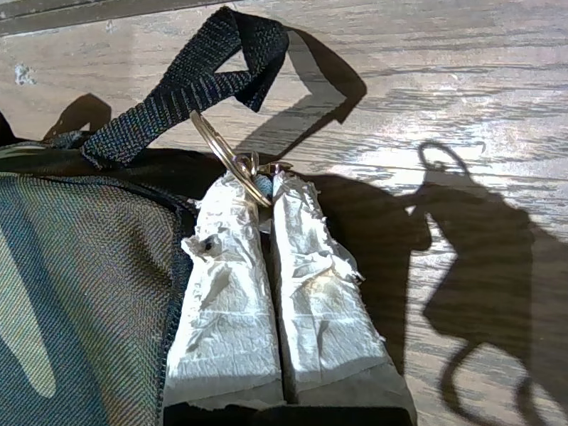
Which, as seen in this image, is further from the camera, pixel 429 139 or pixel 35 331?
pixel 429 139

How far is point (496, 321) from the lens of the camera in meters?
0.25

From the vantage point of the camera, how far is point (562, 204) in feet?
0.75

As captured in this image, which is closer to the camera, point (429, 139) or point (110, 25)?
point (429, 139)

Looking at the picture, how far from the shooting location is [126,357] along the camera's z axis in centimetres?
13.9

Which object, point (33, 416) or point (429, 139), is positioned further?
point (429, 139)

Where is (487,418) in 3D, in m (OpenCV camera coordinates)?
(0.104, 0.107, 0.253)

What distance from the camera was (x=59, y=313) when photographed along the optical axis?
0.485 feet

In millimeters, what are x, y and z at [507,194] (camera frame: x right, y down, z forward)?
(108, -9, 239)

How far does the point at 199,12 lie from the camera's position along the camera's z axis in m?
0.30

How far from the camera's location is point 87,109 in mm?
371

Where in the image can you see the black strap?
(198, 79)

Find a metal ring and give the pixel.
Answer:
(220,149)

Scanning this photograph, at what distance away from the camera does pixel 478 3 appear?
0.24 m

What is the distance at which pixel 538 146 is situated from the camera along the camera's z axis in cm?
23.2

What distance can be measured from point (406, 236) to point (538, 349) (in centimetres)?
8.1

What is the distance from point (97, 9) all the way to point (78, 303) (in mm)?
274

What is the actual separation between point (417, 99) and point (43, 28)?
330mm

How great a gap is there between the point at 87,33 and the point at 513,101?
0.31 meters
